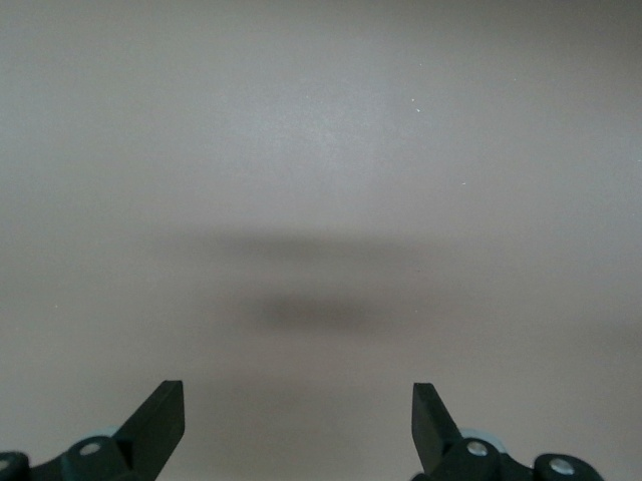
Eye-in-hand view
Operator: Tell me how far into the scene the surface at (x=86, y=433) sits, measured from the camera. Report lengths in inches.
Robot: Around 21.1 inches.
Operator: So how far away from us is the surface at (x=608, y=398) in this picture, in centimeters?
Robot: Around 49.1 centimeters.
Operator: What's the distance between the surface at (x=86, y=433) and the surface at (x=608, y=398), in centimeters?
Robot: Around 69.3 centimeters.
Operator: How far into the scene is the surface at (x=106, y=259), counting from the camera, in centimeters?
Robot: Around 45.7 centimeters.
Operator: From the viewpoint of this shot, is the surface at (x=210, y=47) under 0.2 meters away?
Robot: No.
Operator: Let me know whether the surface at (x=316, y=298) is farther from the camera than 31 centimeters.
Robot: Yes.
